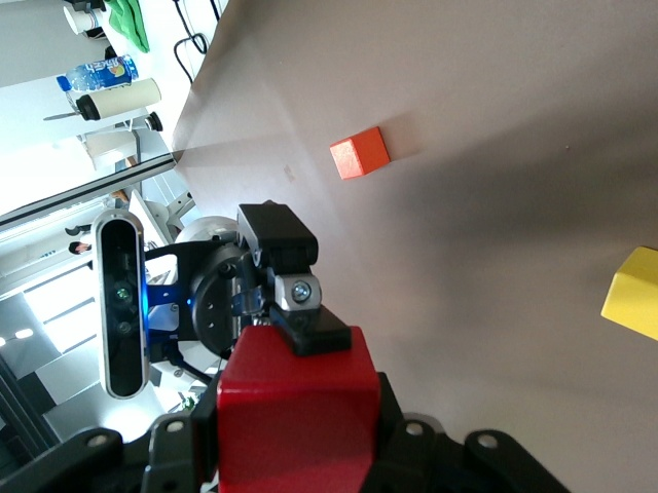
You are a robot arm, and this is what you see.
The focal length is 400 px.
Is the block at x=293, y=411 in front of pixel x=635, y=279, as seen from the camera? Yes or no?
Yes
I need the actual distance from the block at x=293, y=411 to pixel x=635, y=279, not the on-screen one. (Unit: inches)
12.1 inches
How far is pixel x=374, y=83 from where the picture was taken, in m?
0.478 metres
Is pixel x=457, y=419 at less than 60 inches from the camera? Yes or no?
Yes
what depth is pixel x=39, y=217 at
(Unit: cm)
108.8 centimetres
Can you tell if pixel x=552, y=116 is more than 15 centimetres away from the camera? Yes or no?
Yes
